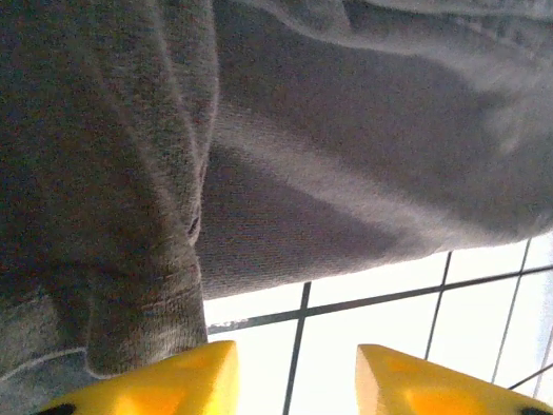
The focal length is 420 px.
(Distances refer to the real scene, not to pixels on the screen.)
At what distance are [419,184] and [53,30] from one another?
0.469 feet

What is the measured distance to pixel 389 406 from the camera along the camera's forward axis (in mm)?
63

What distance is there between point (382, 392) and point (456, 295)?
19.0cm

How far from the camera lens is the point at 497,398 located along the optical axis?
65 millimetres

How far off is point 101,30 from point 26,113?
0.02 metres

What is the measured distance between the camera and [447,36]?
0.16 m

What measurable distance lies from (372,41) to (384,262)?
8.8 cm

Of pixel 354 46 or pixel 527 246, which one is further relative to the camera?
pixel 527 246

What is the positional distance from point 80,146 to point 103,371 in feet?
0.16

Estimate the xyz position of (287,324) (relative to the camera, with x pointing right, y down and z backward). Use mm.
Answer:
(4, 45, -160)

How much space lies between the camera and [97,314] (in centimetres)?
9.4

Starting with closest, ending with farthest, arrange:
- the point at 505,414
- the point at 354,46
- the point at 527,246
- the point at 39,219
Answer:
1. the point at 505,414
2. the point at 39,219
3. the point at 354,46
4. the point at 527,246

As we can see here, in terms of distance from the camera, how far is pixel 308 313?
166mm

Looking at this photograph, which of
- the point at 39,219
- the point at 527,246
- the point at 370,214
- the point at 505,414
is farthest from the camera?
the point at 527,246

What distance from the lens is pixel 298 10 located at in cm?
11.6

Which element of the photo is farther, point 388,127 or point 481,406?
point 388,127

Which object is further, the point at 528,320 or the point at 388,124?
the point at 528,320

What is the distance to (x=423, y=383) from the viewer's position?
7.0 cm

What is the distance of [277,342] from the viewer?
0.524ft

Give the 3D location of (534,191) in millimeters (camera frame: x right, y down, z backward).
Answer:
(160, -10, -251)

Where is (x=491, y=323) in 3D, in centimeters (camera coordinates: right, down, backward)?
(14.4, 7.8, -27.3)

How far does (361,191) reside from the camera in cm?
15.1

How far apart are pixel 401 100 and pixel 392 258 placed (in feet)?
0.22
